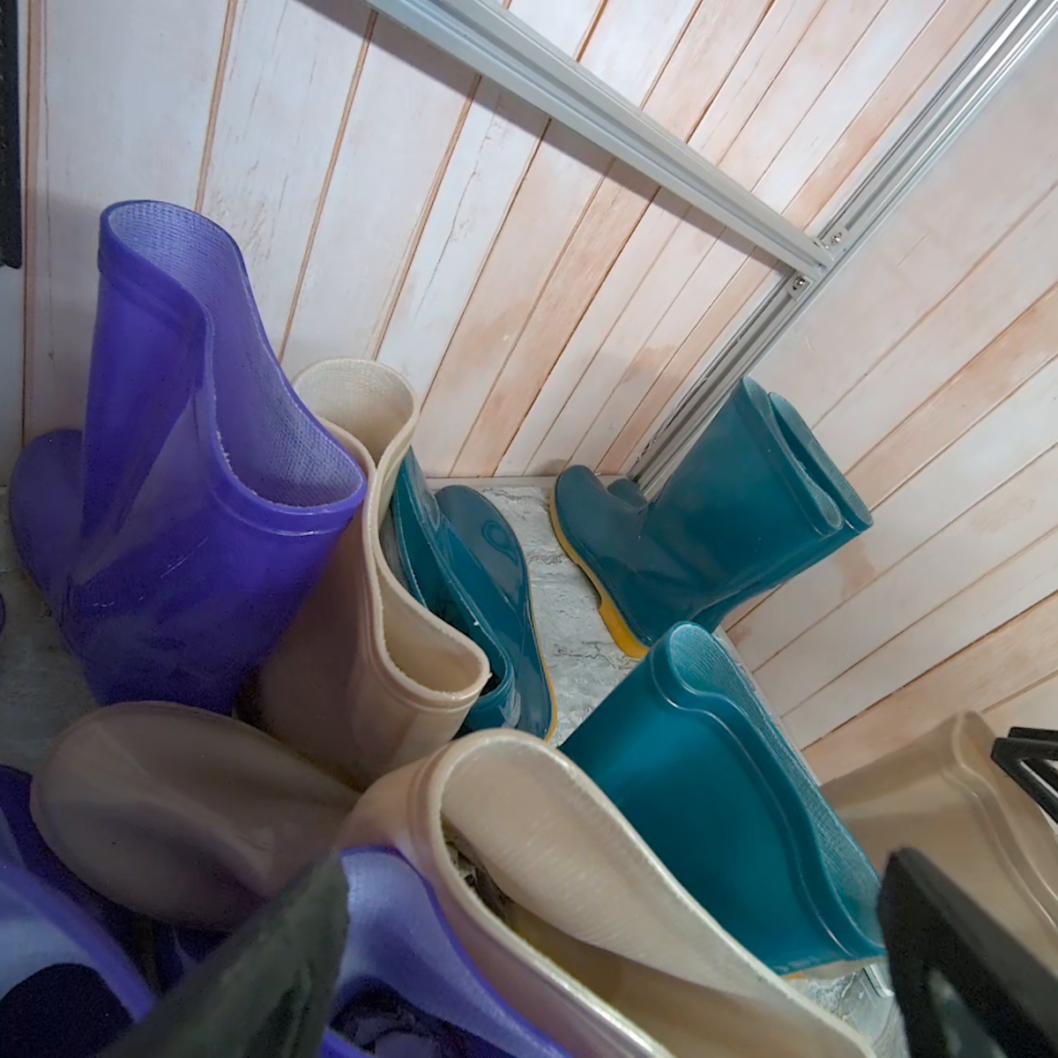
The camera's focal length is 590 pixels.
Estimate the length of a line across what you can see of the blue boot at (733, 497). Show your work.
True size ~ 27.2 cm
Edge pixels: (590, 577), (821, 449)
Size in pixels = sqrt((821 - 590)**2 + (577 - 449)**2) = 264 px
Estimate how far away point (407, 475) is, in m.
0.291
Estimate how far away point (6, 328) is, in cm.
34.7
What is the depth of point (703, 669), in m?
0.283
